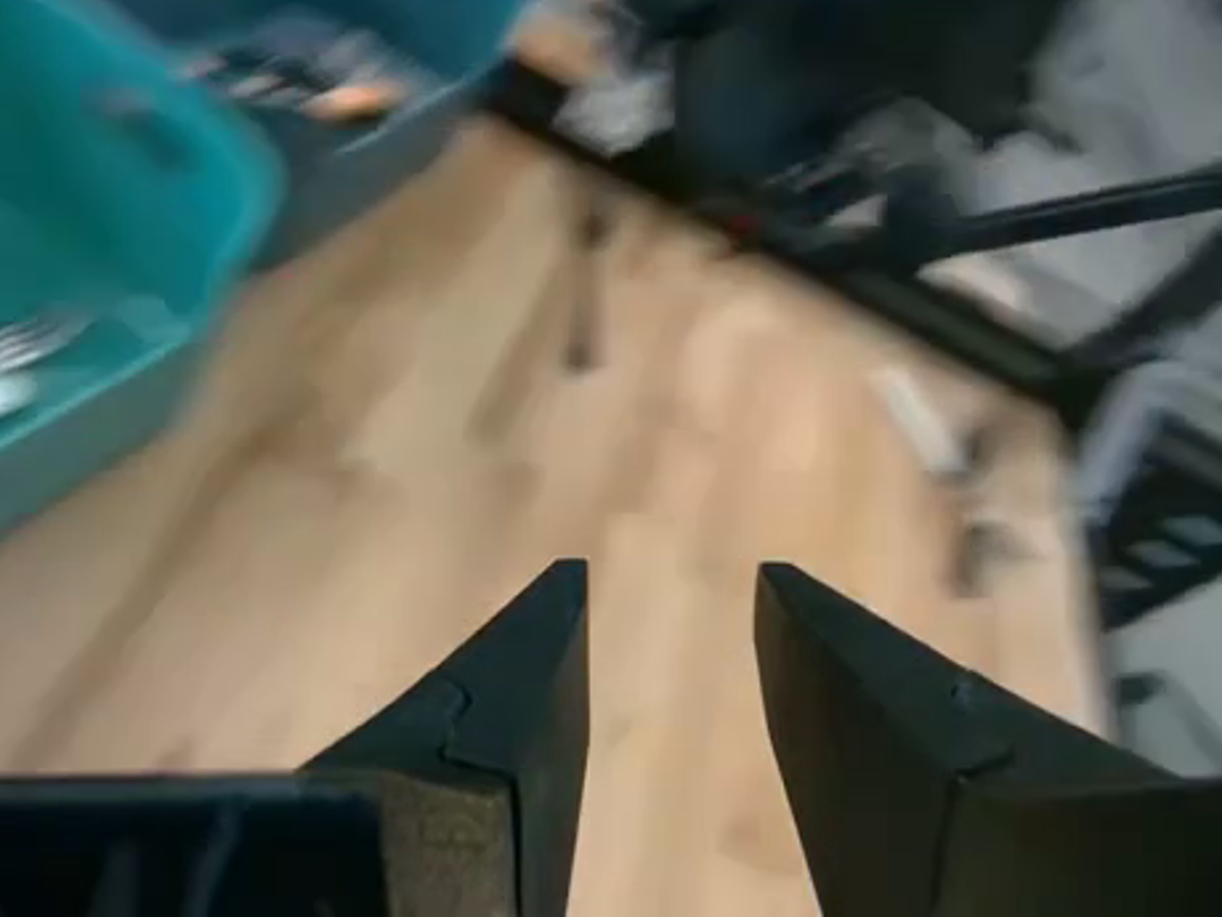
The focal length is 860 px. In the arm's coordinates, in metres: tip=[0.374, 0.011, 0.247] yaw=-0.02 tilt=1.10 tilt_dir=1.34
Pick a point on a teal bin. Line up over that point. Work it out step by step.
Teal bin: at (1, 176)
Spot straight below the gripper: below the picture
Error right in the picture ≈ -0.216 m
Error up in the picture ≈ 0.291 m
Picture right, in the arm's axes = (cos(yaw), sin(yaw)) = (cos(-0.02), sin(-0.02)) = (1.000, -0.020)
Picture up, in the arm's axes = (-sin(yaw), cos(yaw)) = (0.020, 1.000)
Move = error right * picture right + error up * picture up = -0.216 * (1.000, -0.020) + 0.291 * (0.020, 1.000) = (-0.210, 0.295) m
Goal = tip + move = (0.374, 0.011) + (-0.210, 0.295) = (0.164, 0.306) m
Distance to move = sqrt((-0.210)^2 + 0.295^2) = 0.362 m
Lined up already (within 0.02 m)? 0.362 >= 0.02, so no
